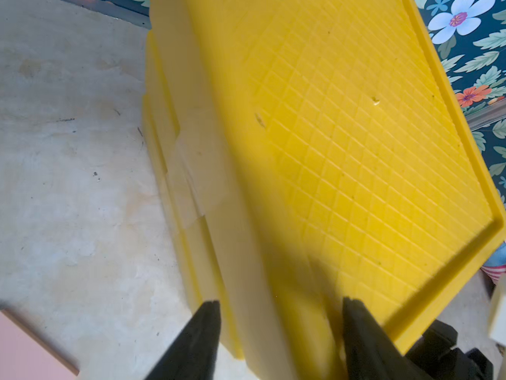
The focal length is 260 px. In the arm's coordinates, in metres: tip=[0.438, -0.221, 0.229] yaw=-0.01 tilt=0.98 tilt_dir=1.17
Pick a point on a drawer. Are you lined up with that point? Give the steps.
Drawer: pixel (326, 116)
Going straight down, the gripper lands at: (285, 312)
Offset right in the picture ≈ 0.016 m
Offset up in the picture ≈ 0.079 m
Picture right, in the arm's axes = (cos(yaw), sin(yaw)) = (cos(-0.01), sin(-0.01)) = (1.000, -0.010)
Picture up, in the arm's axes = (-sin(yaw), cos(yaw)) = (0.010, 1.000)
Move = offset right · picture right + offset up · picture up = 0.016 · (1.000, -0.010) + 0.079 · (0.010, 1.000) = (0.017, 0.079) m
Target = tip + move = (0.438, -0.221) + (0.017, 0.079) = (0.455, -0.142) m
Length of the move = √(0.017² + 0.079²) = 0.081 m
Lined up (within 0.02 m)? 0.081 ≥ 0.02, so no
